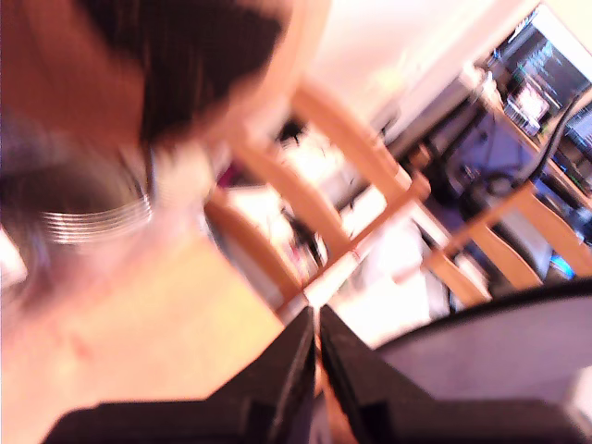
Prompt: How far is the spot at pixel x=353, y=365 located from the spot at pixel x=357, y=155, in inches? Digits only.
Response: 24.0

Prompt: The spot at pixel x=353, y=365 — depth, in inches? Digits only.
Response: 3.6

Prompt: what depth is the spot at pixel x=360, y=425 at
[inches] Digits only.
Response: 2.9

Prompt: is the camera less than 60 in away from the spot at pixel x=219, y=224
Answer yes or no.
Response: Yes.

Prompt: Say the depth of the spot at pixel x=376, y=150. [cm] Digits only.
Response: 66.4

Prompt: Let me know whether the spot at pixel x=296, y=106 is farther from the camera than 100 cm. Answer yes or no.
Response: No.

